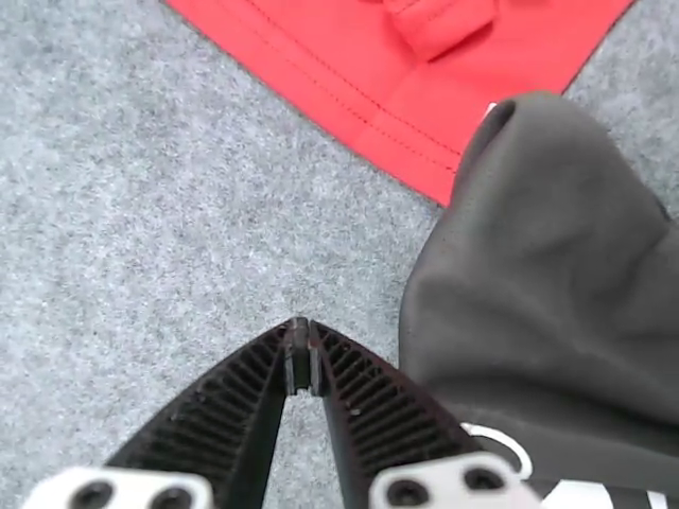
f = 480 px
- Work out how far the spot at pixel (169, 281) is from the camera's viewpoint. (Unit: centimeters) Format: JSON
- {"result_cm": 17.9}
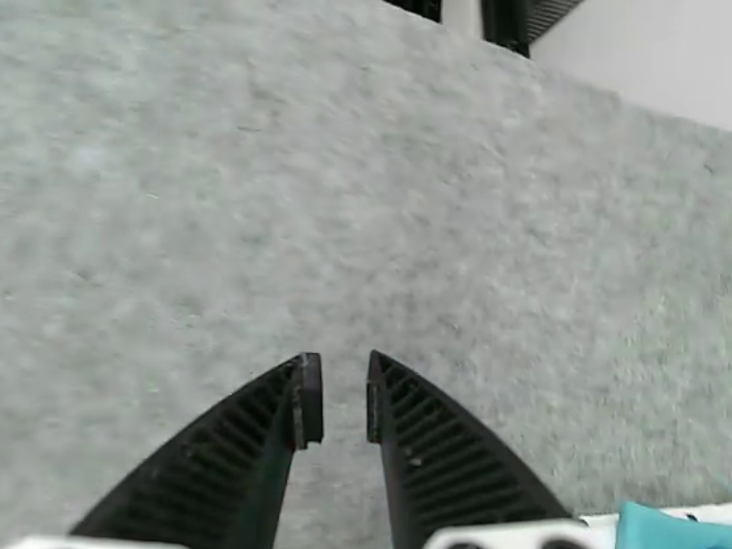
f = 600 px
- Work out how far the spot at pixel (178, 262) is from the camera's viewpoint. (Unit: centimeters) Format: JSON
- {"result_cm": 21.2}
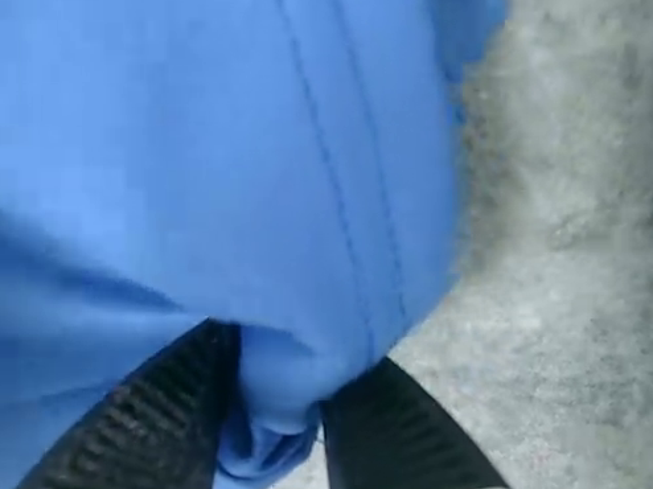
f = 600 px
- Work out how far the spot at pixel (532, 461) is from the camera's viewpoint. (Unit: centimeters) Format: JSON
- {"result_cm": 14.2}
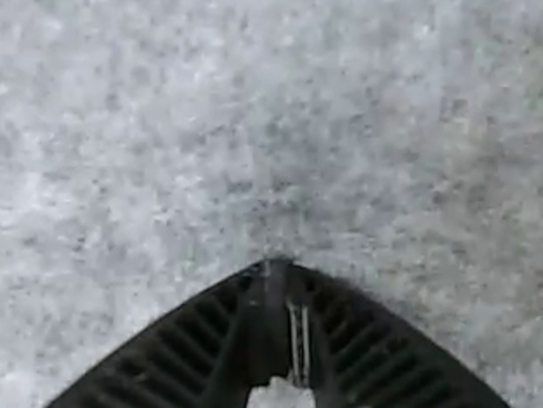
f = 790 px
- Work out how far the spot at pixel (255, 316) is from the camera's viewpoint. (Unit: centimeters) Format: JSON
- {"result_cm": 11.4}
